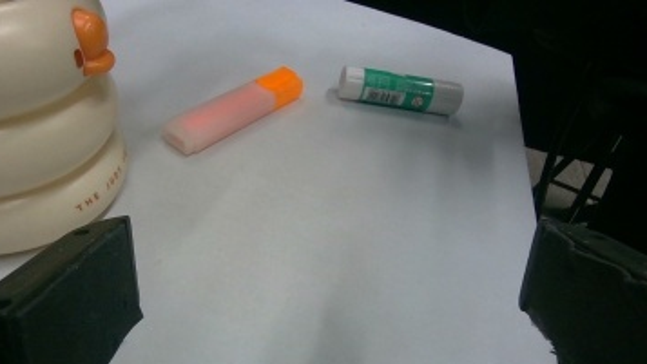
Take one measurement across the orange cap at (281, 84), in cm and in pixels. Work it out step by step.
Actual size ≈ 2.6 cm
Edge pixels: (272, 72), (294, 101)
Apparent size = √((294 - 272)² + (101 - 72)²) = 36 px
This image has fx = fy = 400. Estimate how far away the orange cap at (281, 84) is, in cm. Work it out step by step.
Distance from the camera = focal length · actual size / apparent size = 400 · 2.6 / 36 = 28.9 cm
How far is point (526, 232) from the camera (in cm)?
24.5
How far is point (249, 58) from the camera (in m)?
0.334
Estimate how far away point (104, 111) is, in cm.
16.2
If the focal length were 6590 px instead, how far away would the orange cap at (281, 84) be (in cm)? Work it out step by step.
Distance from the camera = focal length · actual size / apparent size = 6590 · 2.6 / 36 = 475.9 cm
